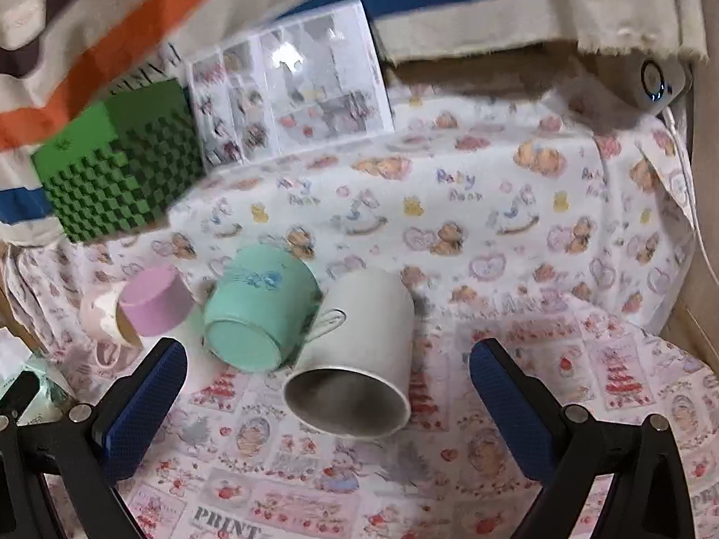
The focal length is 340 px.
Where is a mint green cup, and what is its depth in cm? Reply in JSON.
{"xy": [263, 302], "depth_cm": 26.9}
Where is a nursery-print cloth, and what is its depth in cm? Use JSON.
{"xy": [244, 497], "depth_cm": 18.6}
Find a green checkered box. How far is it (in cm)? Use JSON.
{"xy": [128, 157], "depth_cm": 27.3}
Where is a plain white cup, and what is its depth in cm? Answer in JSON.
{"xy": [346, 387], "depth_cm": 26.1}
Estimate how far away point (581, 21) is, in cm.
13.6
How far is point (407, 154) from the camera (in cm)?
26.9
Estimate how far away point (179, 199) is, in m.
0.34
